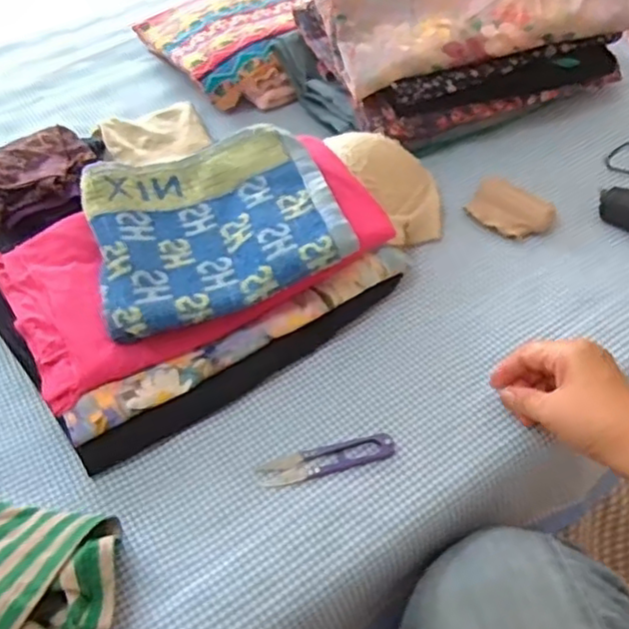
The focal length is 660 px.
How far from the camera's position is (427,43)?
2.182 ft

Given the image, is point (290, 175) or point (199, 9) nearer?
point (290, 175)

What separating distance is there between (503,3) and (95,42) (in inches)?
22.21

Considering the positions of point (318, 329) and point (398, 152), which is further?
point (398, 152)

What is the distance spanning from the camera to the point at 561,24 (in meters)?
0.67

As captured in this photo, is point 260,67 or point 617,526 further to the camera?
point 260,67

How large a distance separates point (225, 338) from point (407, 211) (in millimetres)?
209

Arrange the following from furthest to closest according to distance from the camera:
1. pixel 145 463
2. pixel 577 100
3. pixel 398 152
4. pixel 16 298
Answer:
pixel 577 100
pixel 398 152
pixel 16 298
pixel 145 463

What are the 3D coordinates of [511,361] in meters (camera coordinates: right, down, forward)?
(0.148, 0.036, 0.495)

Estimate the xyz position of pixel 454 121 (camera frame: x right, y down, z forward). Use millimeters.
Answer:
(147, -203, 693)

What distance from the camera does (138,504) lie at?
481 millimetres

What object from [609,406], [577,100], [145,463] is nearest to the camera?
[609,406]

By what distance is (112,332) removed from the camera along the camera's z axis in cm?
51.3

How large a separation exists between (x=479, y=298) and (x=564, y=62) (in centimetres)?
28.6

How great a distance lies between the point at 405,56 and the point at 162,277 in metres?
0.34

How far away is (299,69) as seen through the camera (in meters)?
0.77

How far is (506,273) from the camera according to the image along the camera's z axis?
0.60 m

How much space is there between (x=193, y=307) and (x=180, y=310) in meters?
0.01

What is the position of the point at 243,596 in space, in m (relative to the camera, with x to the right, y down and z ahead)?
(-0.051, 0.203, 0.475)

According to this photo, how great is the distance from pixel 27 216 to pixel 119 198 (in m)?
0.14

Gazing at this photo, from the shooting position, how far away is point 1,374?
55.6cm

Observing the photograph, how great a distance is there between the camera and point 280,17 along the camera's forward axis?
83.0cm

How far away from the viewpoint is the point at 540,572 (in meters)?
0.42
